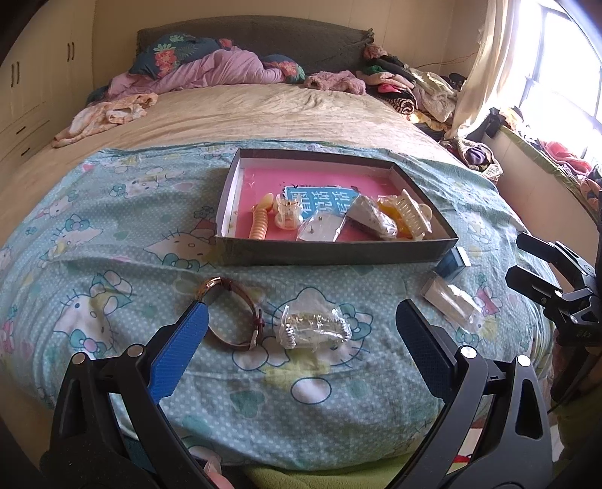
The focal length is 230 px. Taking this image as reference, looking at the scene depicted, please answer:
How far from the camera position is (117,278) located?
0.637ft

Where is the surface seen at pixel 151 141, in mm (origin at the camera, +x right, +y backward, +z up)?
(-377, -461, 250)

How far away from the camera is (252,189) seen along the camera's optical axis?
1.121ft

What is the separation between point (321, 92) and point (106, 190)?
1.24 m

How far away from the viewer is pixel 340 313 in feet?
0.69

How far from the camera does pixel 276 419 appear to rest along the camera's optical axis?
0.474ft

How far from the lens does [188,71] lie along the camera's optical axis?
1.00 m

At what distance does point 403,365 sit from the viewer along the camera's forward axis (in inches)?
7.28

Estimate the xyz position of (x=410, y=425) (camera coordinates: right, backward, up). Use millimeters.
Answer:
(106, -150, -178)

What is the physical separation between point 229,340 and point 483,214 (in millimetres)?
545

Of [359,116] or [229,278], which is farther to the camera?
[359,116]

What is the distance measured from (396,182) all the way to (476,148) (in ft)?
4.88

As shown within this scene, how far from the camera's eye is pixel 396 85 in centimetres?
132.4

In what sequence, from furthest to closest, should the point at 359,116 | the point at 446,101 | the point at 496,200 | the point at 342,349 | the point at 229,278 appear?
the point at 446,101 > the point at 359,116 > the point at 496,200 > the point at 229,278 > the point at 342,349

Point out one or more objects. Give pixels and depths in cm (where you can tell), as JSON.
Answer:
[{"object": "sheet", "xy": [113, 245], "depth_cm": 21.6}, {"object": "dark shallow box", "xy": [330, 253], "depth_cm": 23.8}, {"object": "brown strap watch", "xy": [235, 312], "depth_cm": 20.5}, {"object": "curtain", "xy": [488, 56]}, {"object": "small blue box", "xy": [453, 261], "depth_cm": 24.9}, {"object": "flat clear packet", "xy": [449, 297]}]

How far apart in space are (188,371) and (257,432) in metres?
0.08

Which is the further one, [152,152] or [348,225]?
[152,152]

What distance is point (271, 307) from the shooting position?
0.21m
